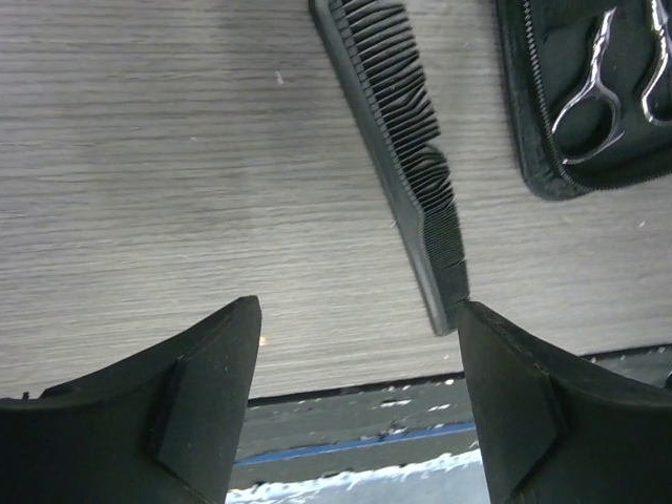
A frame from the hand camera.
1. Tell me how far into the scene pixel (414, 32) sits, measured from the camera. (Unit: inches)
5 in
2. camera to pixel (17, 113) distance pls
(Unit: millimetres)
132 mm
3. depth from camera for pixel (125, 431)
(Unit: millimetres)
68 mm
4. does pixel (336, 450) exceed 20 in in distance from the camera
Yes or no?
No
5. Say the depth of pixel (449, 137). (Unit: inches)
6 in
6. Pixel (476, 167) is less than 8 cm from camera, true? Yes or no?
No
